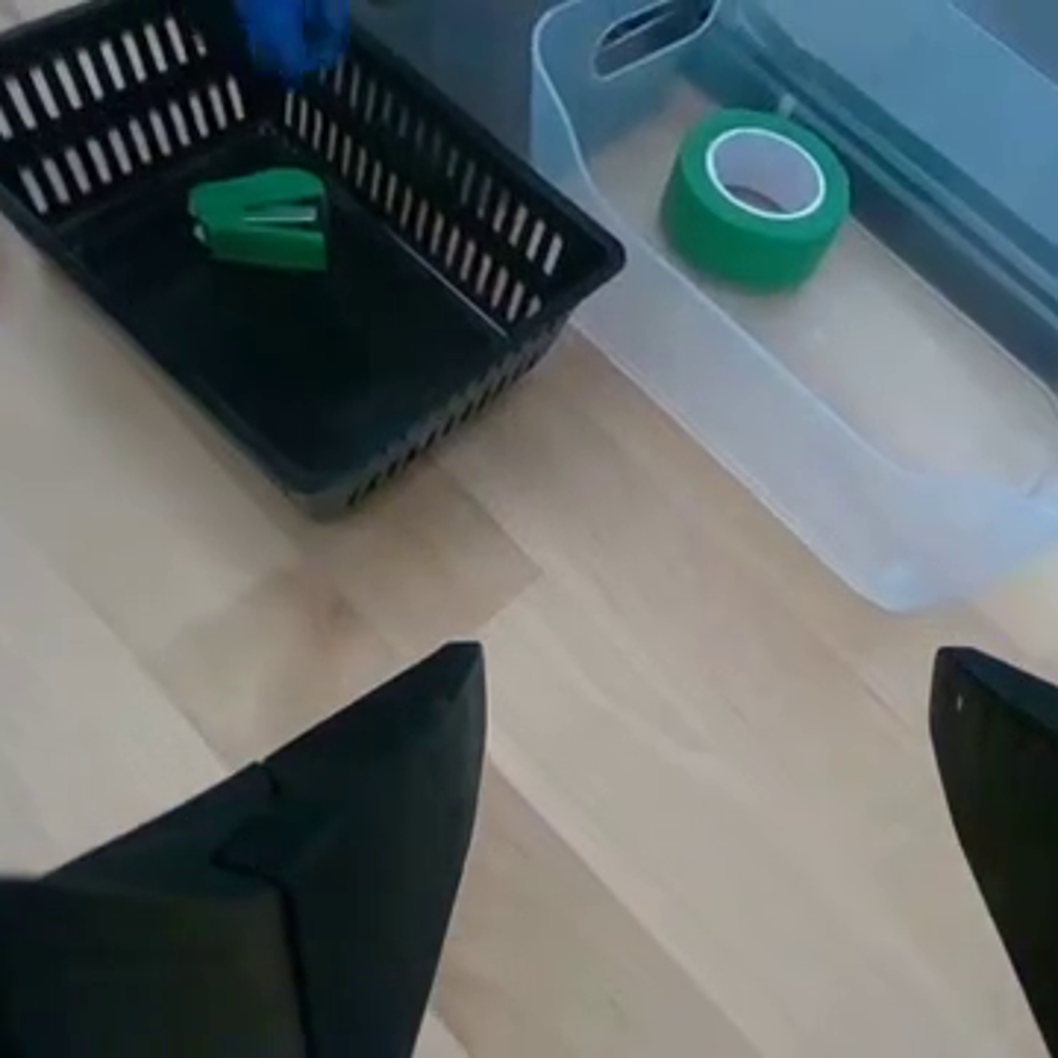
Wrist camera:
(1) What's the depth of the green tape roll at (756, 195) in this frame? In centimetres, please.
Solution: Depth: 34.5 cm.
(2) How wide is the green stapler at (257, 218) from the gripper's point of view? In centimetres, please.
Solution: It's about 3.7 cm across.
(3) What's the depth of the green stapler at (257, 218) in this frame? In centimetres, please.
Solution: 28.4 cm.
